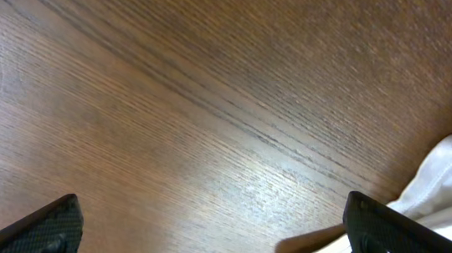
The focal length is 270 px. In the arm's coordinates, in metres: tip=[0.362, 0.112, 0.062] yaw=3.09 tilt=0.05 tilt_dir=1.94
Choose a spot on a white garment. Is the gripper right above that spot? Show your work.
White garment: at (444, 182)
Going straight down, the gripper lands at: (211, 109)
Offset right in the picture ≈ 0.164 m
Offset up in the picture ≈ -0.057 m
Picture right, in the arm's axes = (cos(yaw), sin(yaw)) = (cos(3.09), sin(3.09)) = (-0.999, 0.052)
Picture up, in the arm's axes = (-sin(yaw), cos(yaw)) = (-0.052, -0.999)
Move = offset right · picture right + offset up · picture up = 0.164 · (-0.999, 0.052) + (-0.057) · (-0.052, -0.999) = (-0.161, 0.065) m
Target = tip + move = (0.362, 0.112) + (-0.161, 0.065) = (0.201, 0.177) m
Distance to move = √((-0.161)² + 0.065²) = 0.174 m
Lined up (within 0.02 m)? 0.174 ≥ 0.02, so no
